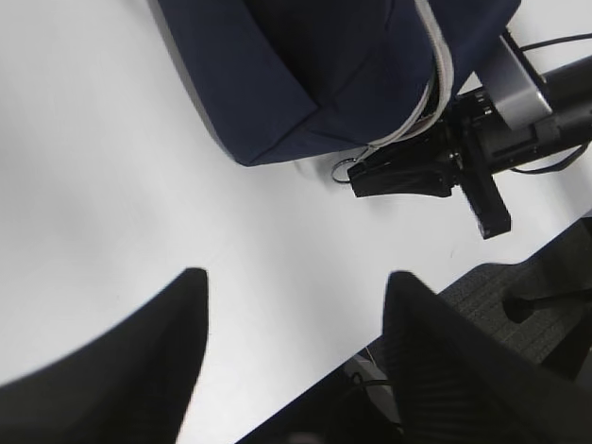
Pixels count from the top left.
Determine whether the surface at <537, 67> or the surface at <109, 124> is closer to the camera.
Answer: the surface at <109, 124>
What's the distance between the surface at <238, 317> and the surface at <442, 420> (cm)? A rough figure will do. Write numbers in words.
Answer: twenty-nine centimetres
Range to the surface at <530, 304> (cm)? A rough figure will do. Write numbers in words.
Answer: one hundred thirty-seven centimetres
